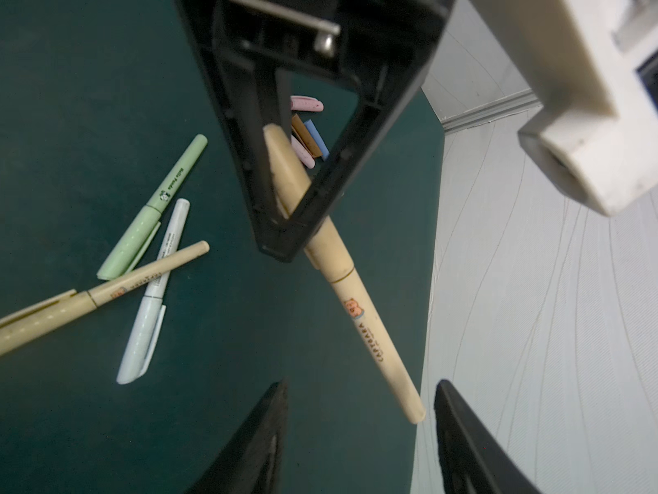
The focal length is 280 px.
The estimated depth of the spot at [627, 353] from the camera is 37.8 centimetres.
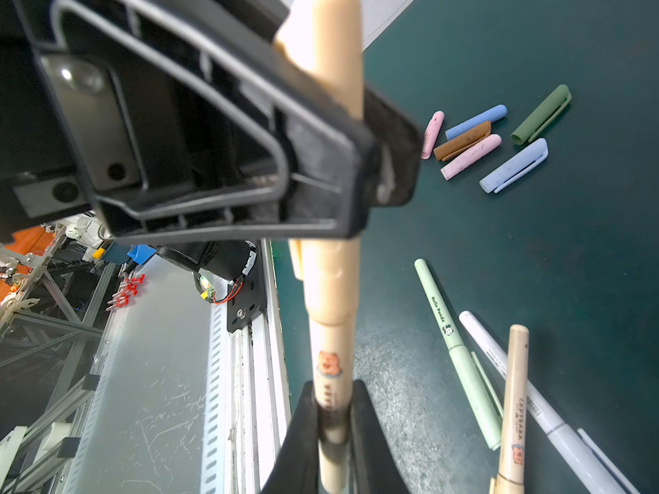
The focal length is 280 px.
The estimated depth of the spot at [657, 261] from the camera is 16.5 centimetres.
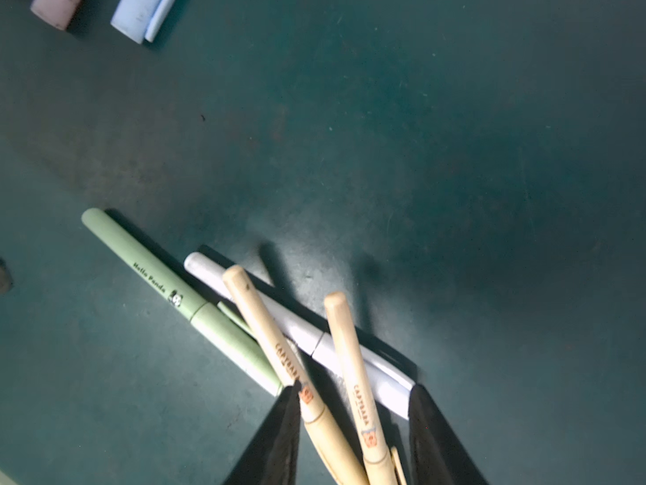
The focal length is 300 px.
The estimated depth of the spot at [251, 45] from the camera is 15.1 centimetres.
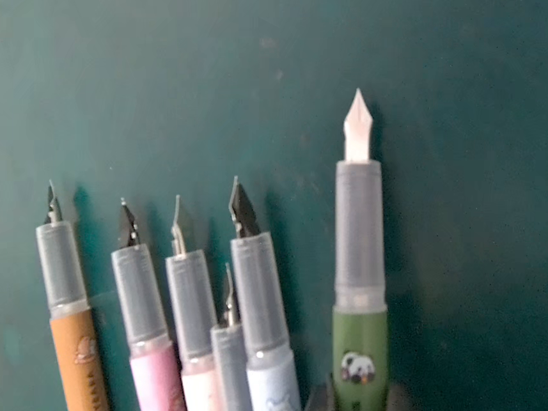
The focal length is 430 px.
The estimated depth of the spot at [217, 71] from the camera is 12.9 centimetres.
